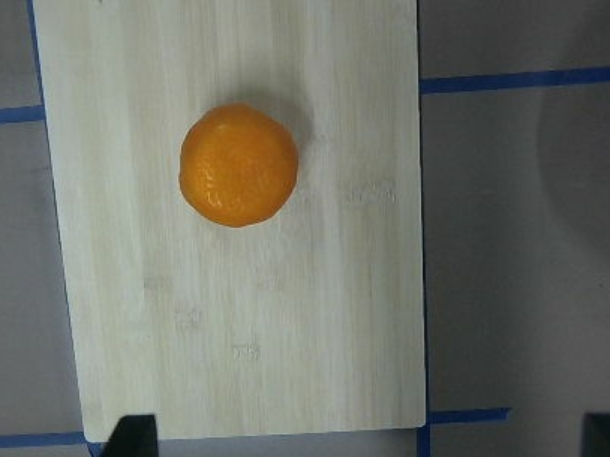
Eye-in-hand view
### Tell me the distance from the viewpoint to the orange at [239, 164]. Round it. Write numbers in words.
thirty-nine centimetres

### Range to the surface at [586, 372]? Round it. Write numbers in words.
fifty centimetres

